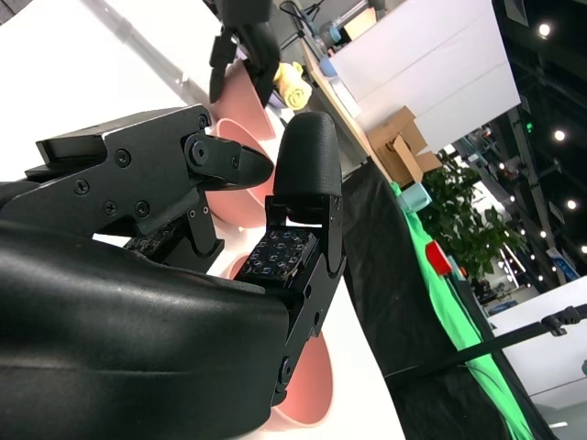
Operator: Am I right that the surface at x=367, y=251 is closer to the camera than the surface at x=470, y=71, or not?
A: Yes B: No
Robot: A
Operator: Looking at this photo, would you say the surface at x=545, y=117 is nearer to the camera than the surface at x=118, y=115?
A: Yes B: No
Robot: B
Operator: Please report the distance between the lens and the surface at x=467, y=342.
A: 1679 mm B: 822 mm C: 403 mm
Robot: B
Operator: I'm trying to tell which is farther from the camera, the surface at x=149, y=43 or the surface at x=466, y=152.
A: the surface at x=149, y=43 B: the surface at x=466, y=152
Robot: B
